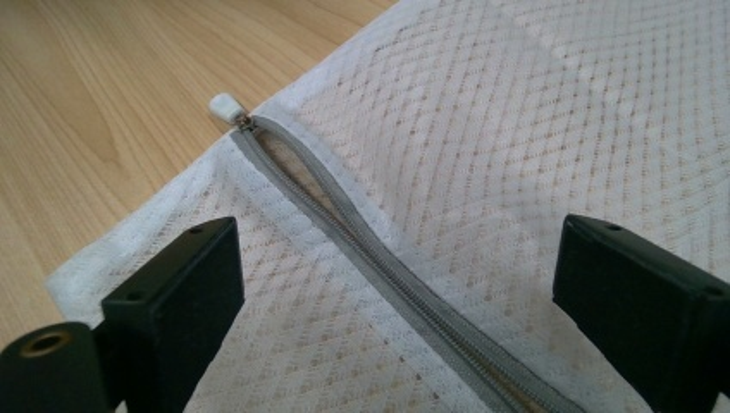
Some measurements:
* **camera-to-pixel <600, 198> distance (centimetres):** 13.1
* **straight-line distance the grey zipper at <362, 233> to pixel <600, 198> (centimetres):** 8.5
* **depth reading for pixel <111, 219> (centimetres):** 13.6
* **sensor-to-grey zipper at <362, 233> distance (centimetres):** 12.8
